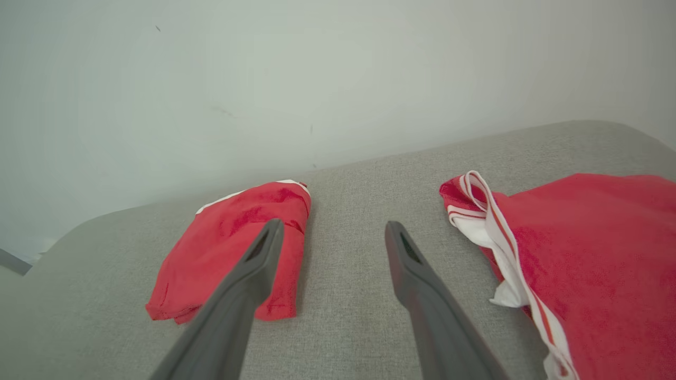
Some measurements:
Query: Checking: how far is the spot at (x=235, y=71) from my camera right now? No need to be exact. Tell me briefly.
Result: Seen from the camera, the spot at (x=235, y=71) lies at a depth of 471 millimetres.
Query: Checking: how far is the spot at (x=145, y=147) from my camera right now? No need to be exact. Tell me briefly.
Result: Seen from the camera, the spot at (x=145, y=147) lies at a depth of 600 millimetres.
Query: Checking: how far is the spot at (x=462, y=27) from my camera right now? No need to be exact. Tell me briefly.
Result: Seen from the camera, the spot at (x=462, y=27) lies at a depth of 400 millimetres.
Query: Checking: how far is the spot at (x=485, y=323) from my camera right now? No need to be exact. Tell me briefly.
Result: Seen from the camera, the spot at (x=485, y=323) lies at a depth of 188 millimetres.
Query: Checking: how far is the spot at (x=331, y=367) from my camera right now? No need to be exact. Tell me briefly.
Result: Seen from the camera, the spot at (x=331, y=367) lies at a depth of 207 millimetres.
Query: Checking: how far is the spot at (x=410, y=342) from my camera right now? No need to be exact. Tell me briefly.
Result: Seen from the camera, the spot at (x=410, y=342) lies at a depth of 199 millimetres.
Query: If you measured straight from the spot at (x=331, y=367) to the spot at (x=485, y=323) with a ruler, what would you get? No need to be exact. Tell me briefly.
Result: The spot at (x=485, y=323) lies at a distance from the spot at (x=331, y=367) of about 124 millimetres.
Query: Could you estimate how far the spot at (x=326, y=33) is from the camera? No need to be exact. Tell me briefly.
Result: The depth of the spot at (x=326, y=33) is 421 millimetres.
